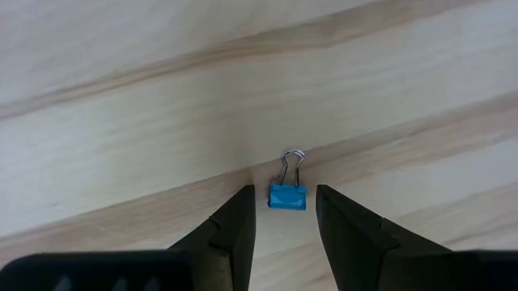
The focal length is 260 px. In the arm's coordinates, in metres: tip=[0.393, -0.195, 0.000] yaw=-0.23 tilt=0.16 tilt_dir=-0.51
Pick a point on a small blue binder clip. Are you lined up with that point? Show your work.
Small blue binder clip: pixel (288, 196)
Going straight down, the gripper lands at: (285, 194)
Gap right in the image ≈ 0.000 m
Gap up in the image ≈ 0.000 m
Image right, in the arm's axes = (cos(yaw), sin(yaw)) = (cos(-0.23), sin(-0.23)) = (0.974, -0.228)
Image up, in the arm's axes = (-sin(yaw), cos(yaw)) = (0.228, 0.974)
Move = gap right × image right + gap up × image up = 0.000 × (0.974, -0.228) + 0.000 × (0.228, 0.974) = (0.000, 0.000) m
Goal = tip + move = (0.393, -0.195) + (0.000, 0.000) = (0.393, -0.195) m
Length of the move = √(0.000² + 0.000²) = 0.000 m
Lined up (within 0.02 m)? 0.000 < 0.02, so yes
